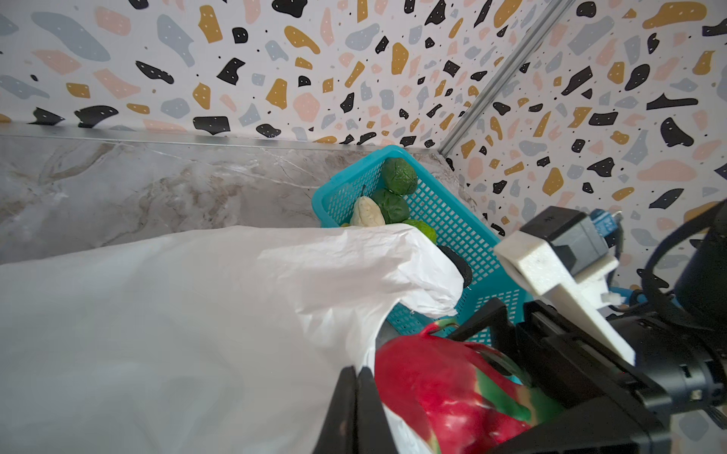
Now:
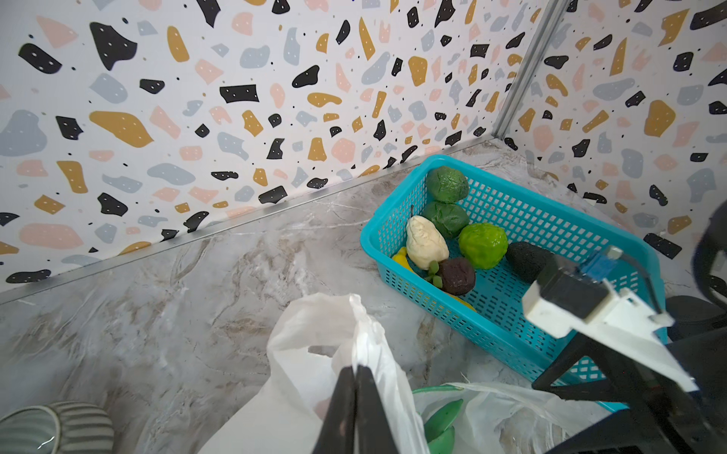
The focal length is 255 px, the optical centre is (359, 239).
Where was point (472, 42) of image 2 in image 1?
[448, 57]
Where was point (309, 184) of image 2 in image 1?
[259, 128]
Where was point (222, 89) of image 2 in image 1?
out of view
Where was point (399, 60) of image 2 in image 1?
[385, 39]
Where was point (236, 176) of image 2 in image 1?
[171, 81]
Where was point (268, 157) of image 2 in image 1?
[219, 76]
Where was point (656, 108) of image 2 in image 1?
[553, 173]
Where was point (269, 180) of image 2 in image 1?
[213, 104]
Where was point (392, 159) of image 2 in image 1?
[350, 137]
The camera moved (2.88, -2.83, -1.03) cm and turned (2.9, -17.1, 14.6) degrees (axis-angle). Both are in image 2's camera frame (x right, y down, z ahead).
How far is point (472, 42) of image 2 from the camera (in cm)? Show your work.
Match in image 1: (448, 57)
Lens distortion: small, but non-square pixels can throw off triangulation
Estimated depth ≈ 53.0 cm
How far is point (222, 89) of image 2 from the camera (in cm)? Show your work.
Match in image 1: out of view, so can't triangulate
Estimated depth ≈ 37.6 cm
